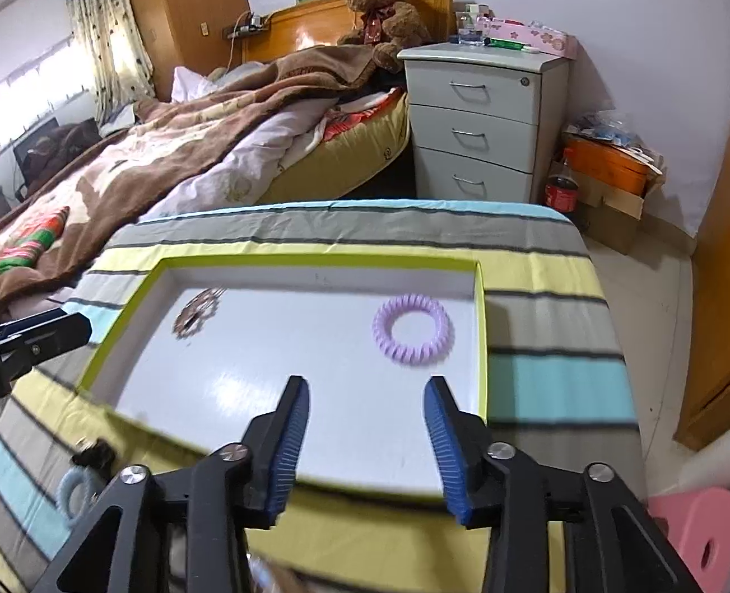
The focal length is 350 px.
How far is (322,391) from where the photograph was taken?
0.206 metres

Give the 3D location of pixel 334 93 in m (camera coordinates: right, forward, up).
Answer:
(-0.087, 0.869, 0.586)

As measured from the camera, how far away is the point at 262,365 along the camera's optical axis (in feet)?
0.738

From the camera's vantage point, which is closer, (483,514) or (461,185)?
(483,514)

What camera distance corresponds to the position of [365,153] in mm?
898

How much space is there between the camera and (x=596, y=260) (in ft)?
3.016

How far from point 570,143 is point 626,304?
0.514 meters

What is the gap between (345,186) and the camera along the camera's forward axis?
905mm

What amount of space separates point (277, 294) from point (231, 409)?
0.101m

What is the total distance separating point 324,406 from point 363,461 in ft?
0.141

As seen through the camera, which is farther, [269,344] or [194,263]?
[194,263]

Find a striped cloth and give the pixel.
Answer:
[535, 260]

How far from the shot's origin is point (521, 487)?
0.200ft

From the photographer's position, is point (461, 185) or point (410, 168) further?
point (410, 168)

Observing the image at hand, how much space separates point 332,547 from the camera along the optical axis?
14.2 cm

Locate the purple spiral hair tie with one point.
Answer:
(413, 330)

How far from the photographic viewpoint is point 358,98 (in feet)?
3.061

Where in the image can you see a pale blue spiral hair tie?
(75, 490)

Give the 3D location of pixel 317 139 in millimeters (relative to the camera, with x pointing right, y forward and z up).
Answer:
(-120, 813, 403)

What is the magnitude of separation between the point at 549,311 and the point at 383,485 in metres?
0.164
